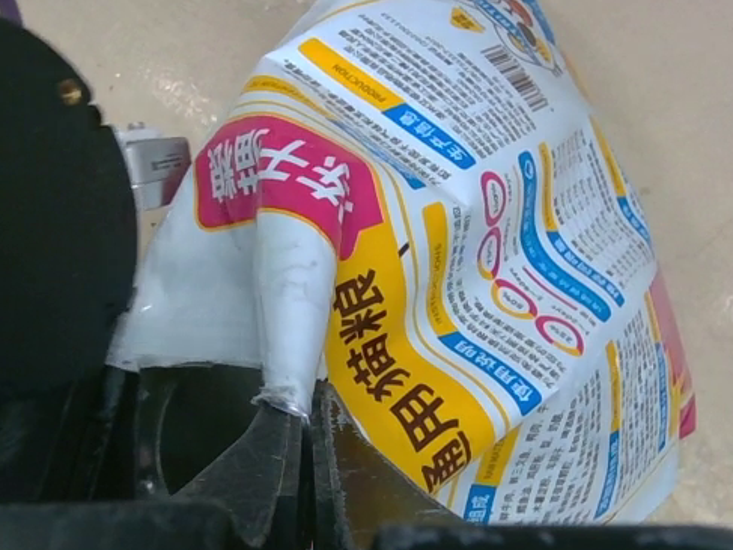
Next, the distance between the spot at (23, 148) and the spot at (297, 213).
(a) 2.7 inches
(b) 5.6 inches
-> (a)
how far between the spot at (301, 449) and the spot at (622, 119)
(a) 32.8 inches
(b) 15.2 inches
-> (b)
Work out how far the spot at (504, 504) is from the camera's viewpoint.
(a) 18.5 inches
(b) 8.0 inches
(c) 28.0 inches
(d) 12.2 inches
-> (b)
